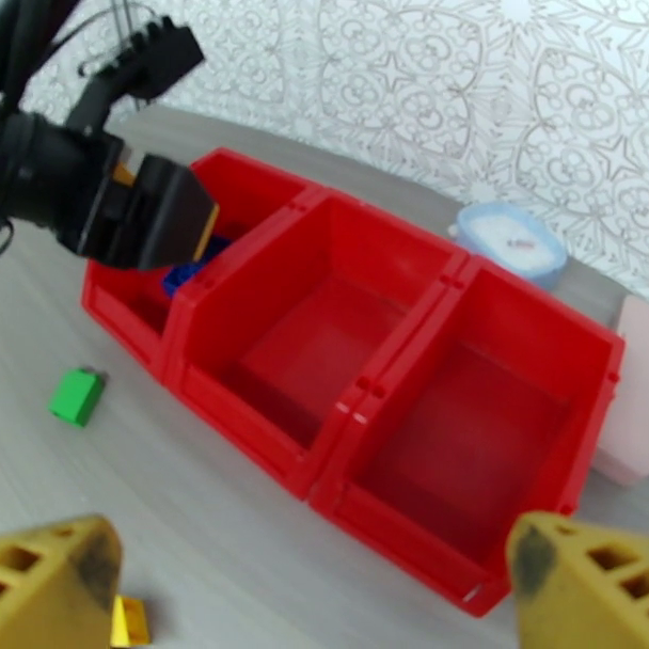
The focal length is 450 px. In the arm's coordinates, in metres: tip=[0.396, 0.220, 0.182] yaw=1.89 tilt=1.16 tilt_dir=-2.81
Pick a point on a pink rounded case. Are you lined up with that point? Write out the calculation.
Pink rounded case: at (639, 390)
Spot straight below the gripper: (340, 599)
Offset right in the picture ≈ 0.227 m
Offset up in the picture ≈ 0.108 m
Picture right, in the arm's axes = (cos(yaw), sin(yaw)) = (cos(1.89), sin(1.89)) = (-0.314, 0.949)
Picture up, in the arm's axes = (-sin(yaw), cos(yaw)) = (-0.949, -0.314)
Move = offset right × picture right + offset up × picture up = 0.227 × (-0.314, 0.949) + 0.108 × (-0.949, -0.314) = (-0.174, 0.182) m
Target = tip + move = (0.396, 0.220) + (-0.174, 0.182) = (0.222, 0.402) m
Distance to move = √((-0.174)² + 0.182²) = 0.252 m
Lined up (within 0.02 m)? 0.252 ≥ 0.02, so no
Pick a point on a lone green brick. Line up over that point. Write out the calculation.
Lone green brick: at (76, 396)
Spot straight below the gripper: (340, 599)
Offset right in the picture ≈ -0.192 m
Offset up in the picture ≈ 0.128 m
Picture right, in the arm's axes = (cos(yaw), sin(yaw)) = (cos(1.89), sin(1.89)) = (-0.314, 0.949)
Picture up, in the arm's axes = (-sin(yaw), cos(yaw)) = (-0.949, -0.314)
Move = offset right × picture right + offset up × picture up = -0.192 × (-0.314, 0.949) + 0.128 × (-0.949, -0.314) = (-0.061, -0.222) m
Target = tip + move = (0.396, 0.220) + (-0.061, -0.222) = (0.335, -0.002) m
Distance to move = √((-0.061)² + (-0.222)²) = 0.230 m
Lined up to begin with (within 0.02 m)? 0.230 ≥ 0.02, so no
